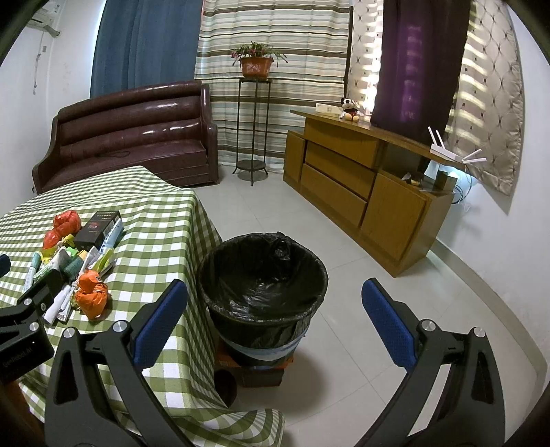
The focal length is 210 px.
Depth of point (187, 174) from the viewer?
165.9 cm
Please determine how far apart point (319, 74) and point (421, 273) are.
186.7 cm
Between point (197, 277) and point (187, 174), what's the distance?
156.1 cm
